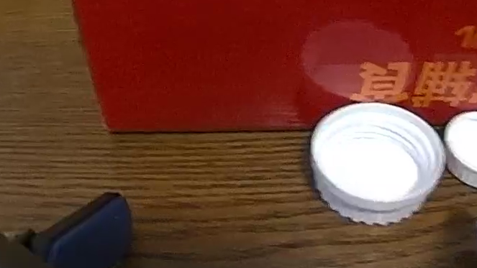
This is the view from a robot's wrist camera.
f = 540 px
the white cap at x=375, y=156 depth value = 16.1 cm
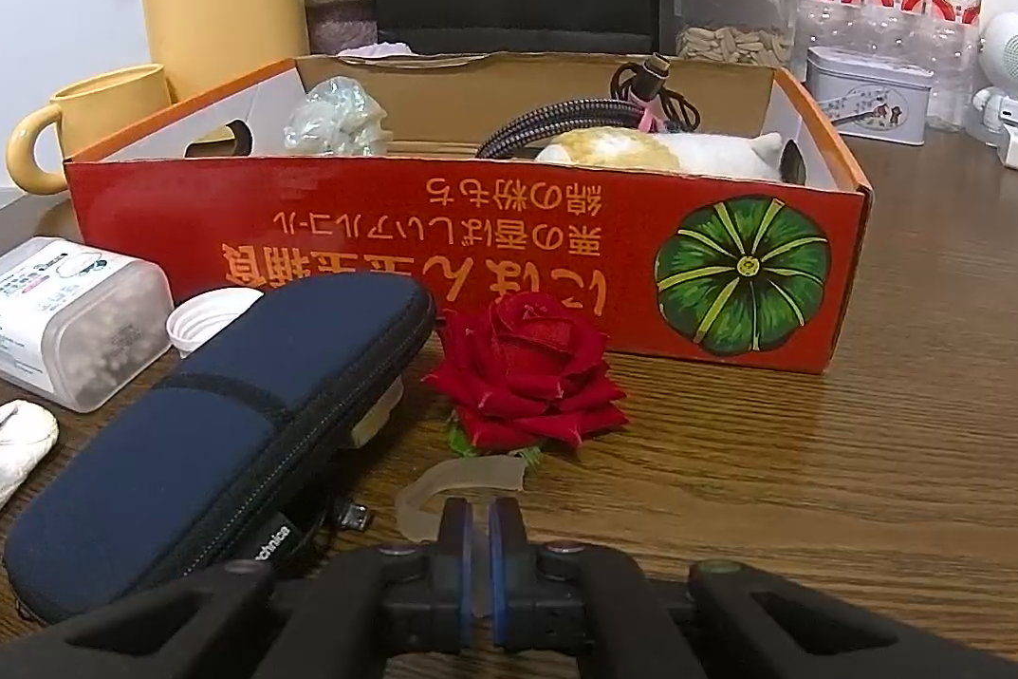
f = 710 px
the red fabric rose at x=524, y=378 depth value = 19.6 cm
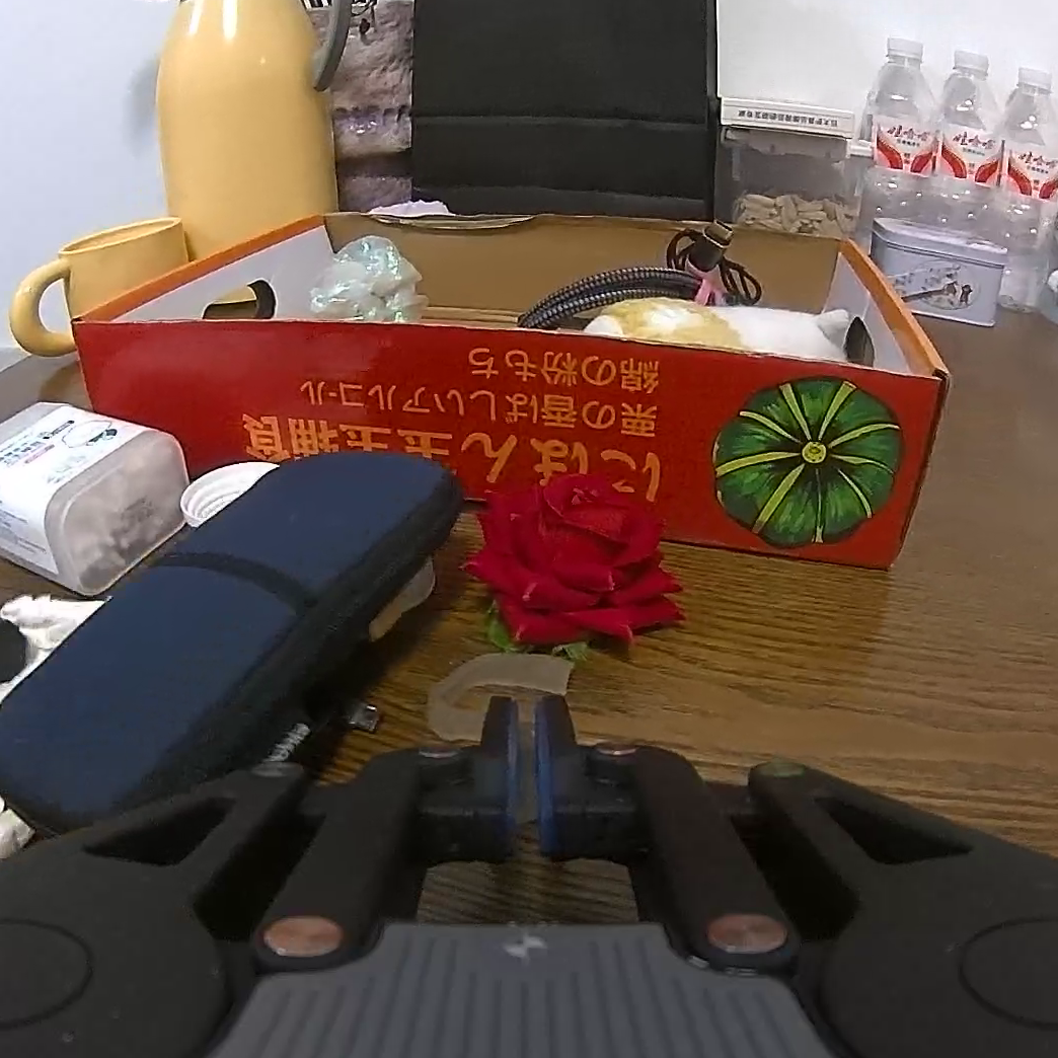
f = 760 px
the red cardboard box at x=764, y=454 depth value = 21.9 cm
